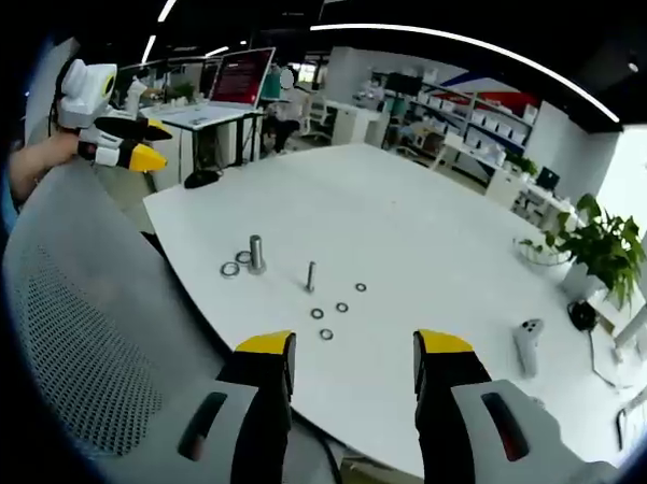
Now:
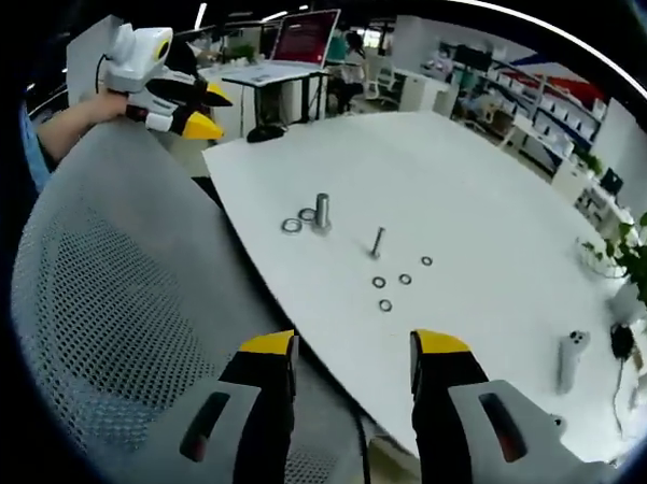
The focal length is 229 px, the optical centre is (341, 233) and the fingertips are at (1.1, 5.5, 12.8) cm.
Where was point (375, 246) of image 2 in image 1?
[308, 280]
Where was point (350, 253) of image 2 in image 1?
[285, 289]
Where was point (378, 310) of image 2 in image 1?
[319, 339]
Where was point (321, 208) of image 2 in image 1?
[255, 249]
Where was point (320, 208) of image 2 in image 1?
[254, 249]
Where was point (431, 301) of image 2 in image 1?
[370, 323]
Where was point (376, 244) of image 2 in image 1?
[309, 278]
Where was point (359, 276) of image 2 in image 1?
[296, 310]
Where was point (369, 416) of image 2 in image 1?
[337, 440]
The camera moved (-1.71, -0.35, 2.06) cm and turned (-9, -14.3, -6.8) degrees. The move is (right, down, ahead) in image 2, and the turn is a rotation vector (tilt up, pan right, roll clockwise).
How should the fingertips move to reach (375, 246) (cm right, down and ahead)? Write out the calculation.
Same point in image 1: (308, 280)
Lens distortion: small
With the camera's turn undone = (308, 280) rotated by (9, 14.3, 6.8) degrees = (362, 242)
Disparity in x = 362 − 375 = -13 px
Pixels from centre = 362 − 341 = 21 px
Depth = (focal length × move right − pixels from centre × move ahead) / disparity = (229 × (-1.71) − 21 × 2.06) / (-13) = (-391.59 − 43.26) / (-13) = -434.85 / (-13) = 33.5 cm
Right of the camera = (x − centre x) × depth / focal length = (375 − 341) × 33.5 / 229 = 5.0 cm
Down from the camera = (y − centre y) × depth / focal length = (246 − 233) × 33.5 / 229 = 1.9 cm
From the fingertips = (right, down, depth) − fingertips = (5.0, 1.9, 33.5) − (1.1, 5.5, 12.8) = (3.9, -3.6, 20.7) cm
Would the fingertips close on that exact spot? no
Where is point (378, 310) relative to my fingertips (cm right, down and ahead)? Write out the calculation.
Same point in image 1: (319, 339)
Lens distortion: too large to triangulate
Estimated depth ≈ 29.0 cm
Right of the camera ≈ 4.9 cm
Down from the camera ≈ 10.2 cm
From the fingertips = (right, down, depth) − fingertips = (4.9, 10.2, 29.0) − (1.1, 5.5, 12.8) = (3.8, 4.7, 16.2) cm
Would the fingertips close on that exact spot? no
